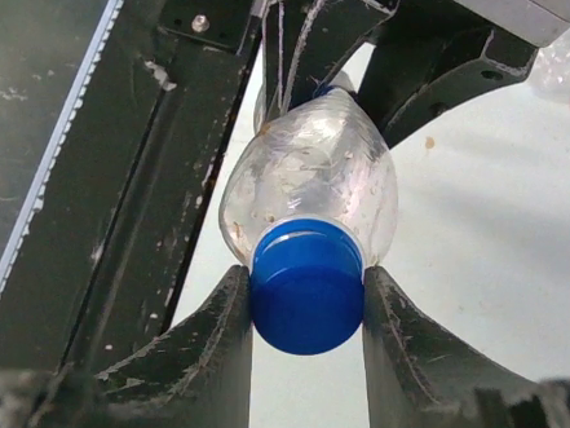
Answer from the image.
The spot at (472, 180) has a depth from the camera of 47.2 cm.
In terms of distance to the camera, between the spot at (499, 246) and the spot at (301, 246) the larger belongs to the spot at (499, 246).
Of the spot at (303, 83) and the spot at (520, 127), the lower depth value goes to the spot at (303, 83).
A straight line from the spot at (520, 127) to the spot at (301, 246) would be 41.9 cm long.
Comparing the spot at (281, 160) and the spot at (0, 104), the smaller distance from the camera belongs to the spot at (281, 160).
The distance of the spot at (303, 83) from the spot at (281, 160) is about 4.0 cm.
